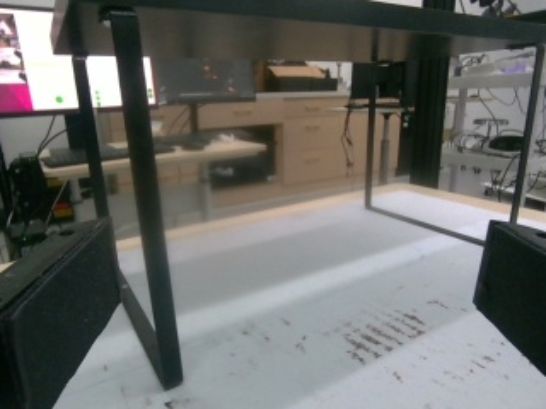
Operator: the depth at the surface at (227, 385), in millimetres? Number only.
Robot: 216
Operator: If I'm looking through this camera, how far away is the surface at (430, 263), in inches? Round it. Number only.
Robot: 15
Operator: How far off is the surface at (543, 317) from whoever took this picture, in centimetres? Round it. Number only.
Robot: 7
